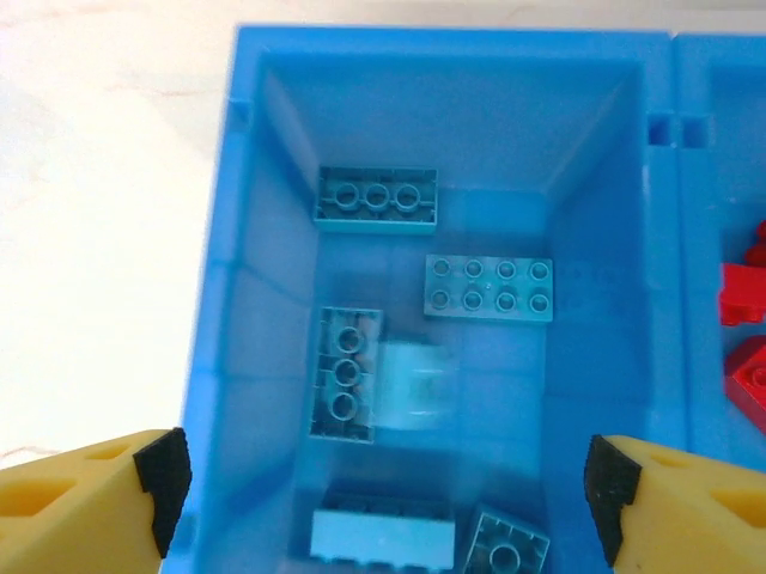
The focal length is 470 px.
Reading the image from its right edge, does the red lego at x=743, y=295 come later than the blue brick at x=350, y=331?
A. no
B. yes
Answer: A
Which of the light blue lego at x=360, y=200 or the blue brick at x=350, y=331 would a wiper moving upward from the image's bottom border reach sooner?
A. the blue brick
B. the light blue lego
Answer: A
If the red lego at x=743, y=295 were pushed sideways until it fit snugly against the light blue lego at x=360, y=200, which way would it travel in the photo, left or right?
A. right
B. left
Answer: B
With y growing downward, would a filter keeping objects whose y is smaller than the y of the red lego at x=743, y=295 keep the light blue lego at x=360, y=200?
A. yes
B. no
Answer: A
